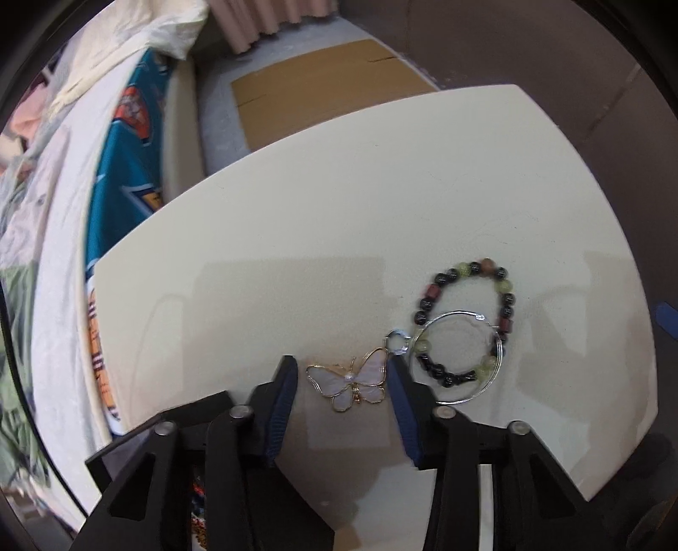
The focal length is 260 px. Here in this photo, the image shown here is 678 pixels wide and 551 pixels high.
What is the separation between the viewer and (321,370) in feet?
0.427

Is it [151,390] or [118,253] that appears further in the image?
[118,253]

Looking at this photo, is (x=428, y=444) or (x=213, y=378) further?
(x=213, y=378)

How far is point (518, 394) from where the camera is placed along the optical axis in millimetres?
116

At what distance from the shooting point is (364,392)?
12.6cm

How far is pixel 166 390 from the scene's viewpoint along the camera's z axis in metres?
0.136

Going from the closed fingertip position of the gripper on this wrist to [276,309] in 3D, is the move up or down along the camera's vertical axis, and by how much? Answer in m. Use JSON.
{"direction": "up", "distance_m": 0.027}

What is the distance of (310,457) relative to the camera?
12.3 centimetres

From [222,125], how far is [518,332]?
1.020 meters

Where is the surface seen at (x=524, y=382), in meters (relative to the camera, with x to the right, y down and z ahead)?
(0.106, 0.051, 0.116)

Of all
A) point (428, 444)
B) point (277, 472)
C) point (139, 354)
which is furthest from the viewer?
point (139, 354)

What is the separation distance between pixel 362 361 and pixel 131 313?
6.58 inches

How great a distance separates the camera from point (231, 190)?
152 millimetres

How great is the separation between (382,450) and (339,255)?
0.353ft

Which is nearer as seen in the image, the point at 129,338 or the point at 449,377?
the point at 449,377

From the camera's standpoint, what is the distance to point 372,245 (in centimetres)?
13.7

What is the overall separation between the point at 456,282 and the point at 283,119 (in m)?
0.836

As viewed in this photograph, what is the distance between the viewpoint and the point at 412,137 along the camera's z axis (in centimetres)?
14.5

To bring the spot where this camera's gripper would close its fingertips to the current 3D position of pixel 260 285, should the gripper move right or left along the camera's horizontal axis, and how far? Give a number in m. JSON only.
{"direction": "left", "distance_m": 0.044}

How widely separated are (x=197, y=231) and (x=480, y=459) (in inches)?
7.46

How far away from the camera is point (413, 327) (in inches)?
5.07

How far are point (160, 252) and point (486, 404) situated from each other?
227mm

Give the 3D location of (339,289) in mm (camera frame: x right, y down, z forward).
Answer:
(-1, -2, 135)

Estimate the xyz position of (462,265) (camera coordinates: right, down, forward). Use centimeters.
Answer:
(6.4, -1.6, 12.7)

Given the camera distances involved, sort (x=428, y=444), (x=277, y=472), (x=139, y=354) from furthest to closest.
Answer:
1. (x=139, y=354)
2. (x=277, y=472)
3. (x=428, y=444)

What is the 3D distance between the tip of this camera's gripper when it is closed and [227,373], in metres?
0.065

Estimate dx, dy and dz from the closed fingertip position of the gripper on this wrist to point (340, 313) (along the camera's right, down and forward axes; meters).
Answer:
(0.000, -0.025, 0.003)
